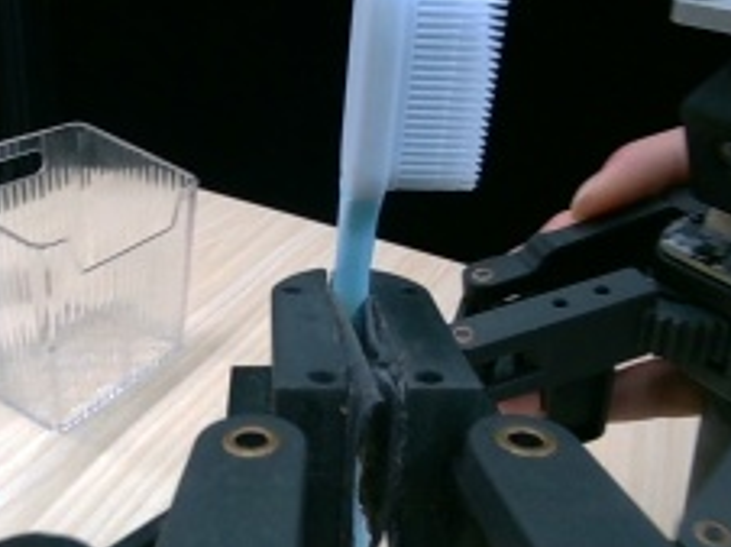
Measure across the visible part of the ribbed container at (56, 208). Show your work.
Physical span ≈ 14.6 cm
Edges: (40, 134), (111, 400)
Span in pixels = √((111 − 40)² + (400 − 134)²) = 275 px
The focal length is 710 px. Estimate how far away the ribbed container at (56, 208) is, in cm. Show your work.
Depth = focal length × physical span / span in pixels = 710 × 14.6 / 275 = 37.7 cm
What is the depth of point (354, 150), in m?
0.091
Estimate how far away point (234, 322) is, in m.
0.442
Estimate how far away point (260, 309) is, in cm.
45.6
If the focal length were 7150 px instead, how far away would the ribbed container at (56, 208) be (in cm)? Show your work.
Depth = focal length × physical span / span in pixels = 7150 × 14.6 / 275 = 379.6 cm
